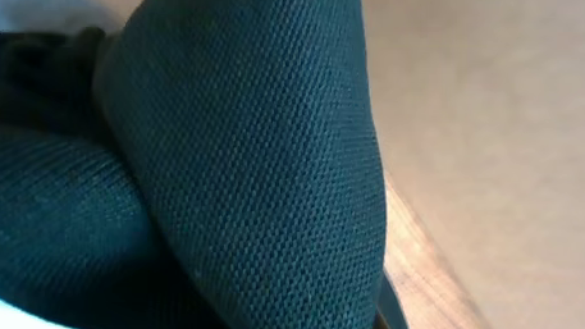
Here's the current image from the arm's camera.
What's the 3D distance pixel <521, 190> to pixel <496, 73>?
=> 94 mm
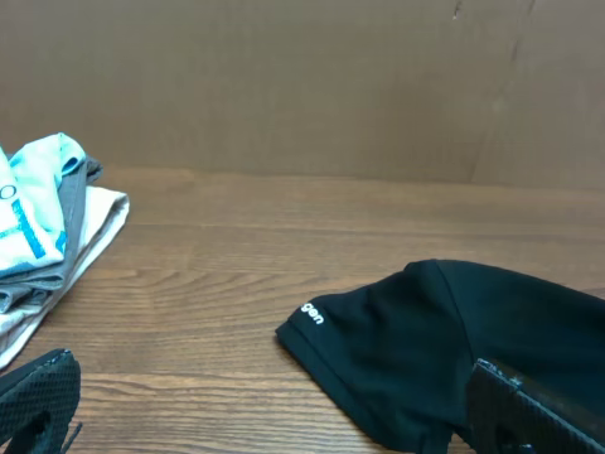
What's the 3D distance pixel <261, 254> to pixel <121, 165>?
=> 290 mm
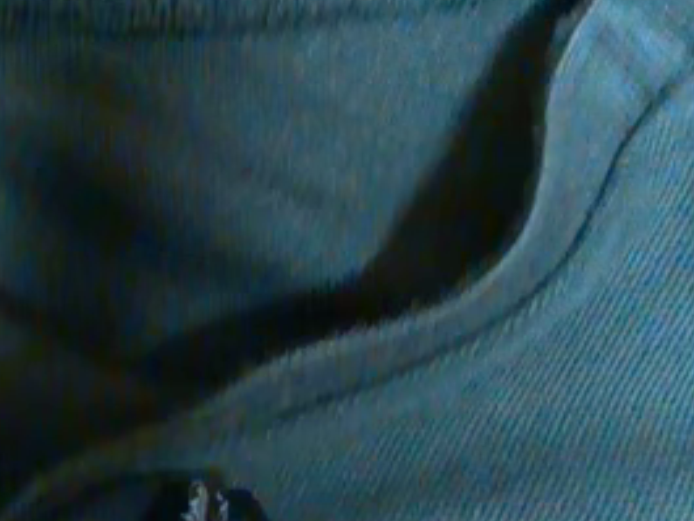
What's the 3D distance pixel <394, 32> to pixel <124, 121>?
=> 37 mm
